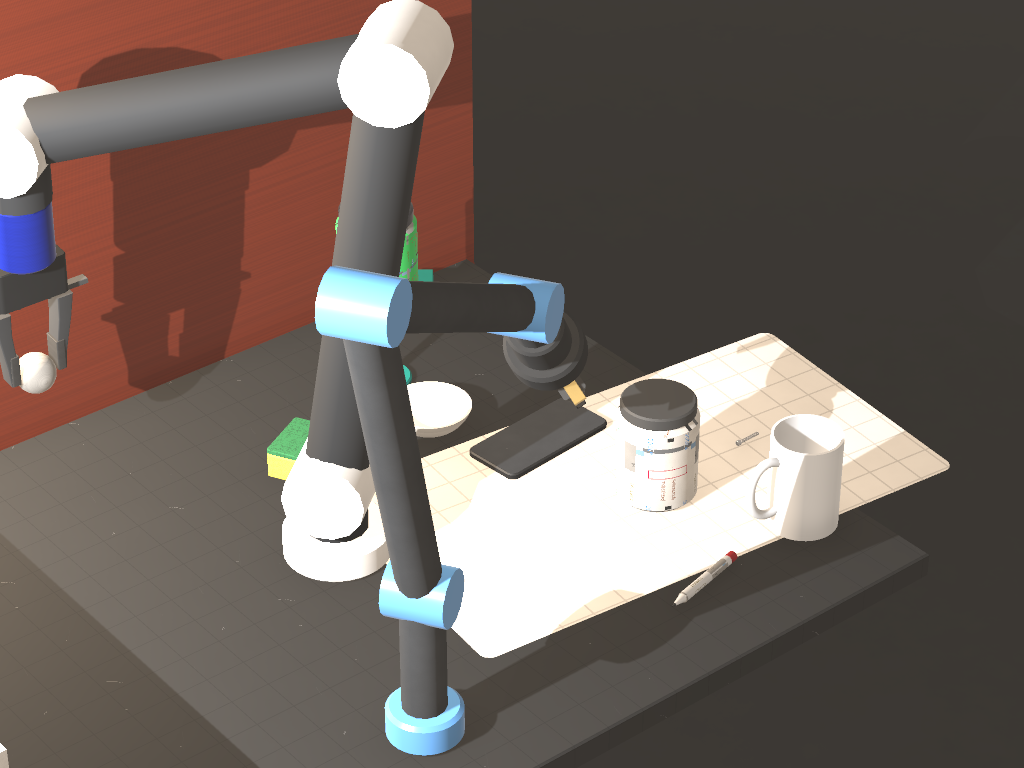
**Need depth of the ball at (37, 372) from the camera. Roughly is fine.**
279 centimeters

**Which sits in front relative to the camera, the mug at (801, 478) or the surface at (337, 299)?**
the surface at (337, 299)

**If I'm looking through this camera, how far away is the pen at (706, 578)? Roughly is fine.**
280 centimeters

**Figure out whether the surface at (875, 507) or the bowl at (438, 407) is nearer the camera.**
the bowl at (438, 407)

**What's the depth of the surface at (94, 17) in this frame? Roughly is fine.**
283 centimeters

**Work out how far the bowl at (438, 407) is from the mug at (801, 478). Roughly is fine.**
46 centimeters

**Could you estimate how far the surface at (457, 229) is from the camera? Roughly is fine.**
331 centimeters

**Find the depth of the surface at (554, 445). Roughly is fine.**
300 centimeters

